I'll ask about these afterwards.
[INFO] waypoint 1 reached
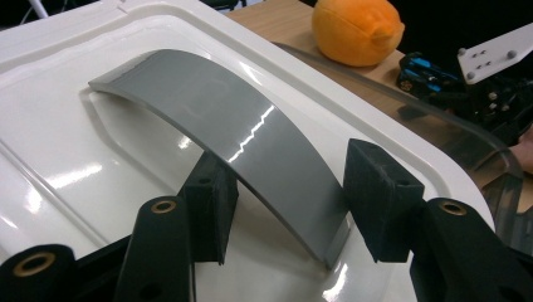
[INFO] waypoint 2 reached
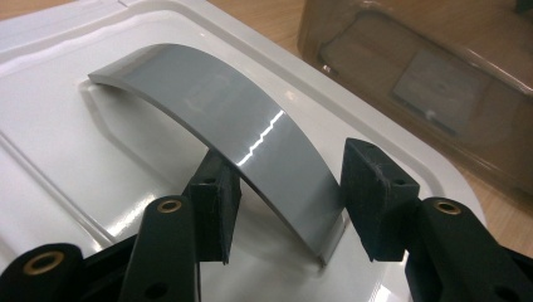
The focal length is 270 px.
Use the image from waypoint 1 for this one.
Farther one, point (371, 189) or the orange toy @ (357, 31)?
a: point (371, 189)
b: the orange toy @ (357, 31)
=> b: the orange toy @ (357, 31)
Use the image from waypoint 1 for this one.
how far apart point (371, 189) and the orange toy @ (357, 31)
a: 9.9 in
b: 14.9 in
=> b: 14.9 in
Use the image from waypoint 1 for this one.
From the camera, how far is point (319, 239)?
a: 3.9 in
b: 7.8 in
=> a: 3.9 in
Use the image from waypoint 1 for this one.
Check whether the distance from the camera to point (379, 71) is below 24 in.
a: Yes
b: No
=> a: Yes
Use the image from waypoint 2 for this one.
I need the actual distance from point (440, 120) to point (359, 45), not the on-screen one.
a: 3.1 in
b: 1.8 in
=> a: 3.1 in
